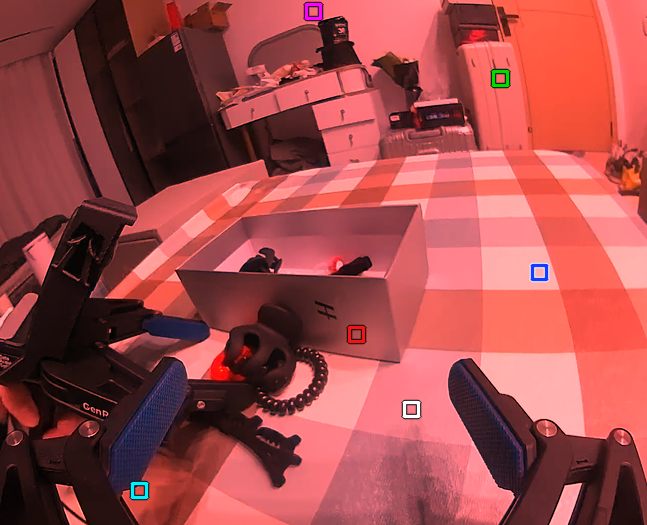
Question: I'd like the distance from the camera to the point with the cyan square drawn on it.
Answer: around 132mm

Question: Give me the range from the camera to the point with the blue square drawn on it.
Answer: around 209mm

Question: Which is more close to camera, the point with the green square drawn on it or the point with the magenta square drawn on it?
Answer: the point with the green square drawn on it

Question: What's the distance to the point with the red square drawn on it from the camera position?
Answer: around 182mm

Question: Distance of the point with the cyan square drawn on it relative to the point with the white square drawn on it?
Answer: around 176mm

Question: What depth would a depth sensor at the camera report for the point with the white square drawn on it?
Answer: around 152mm

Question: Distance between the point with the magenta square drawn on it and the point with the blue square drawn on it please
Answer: around 2241mm

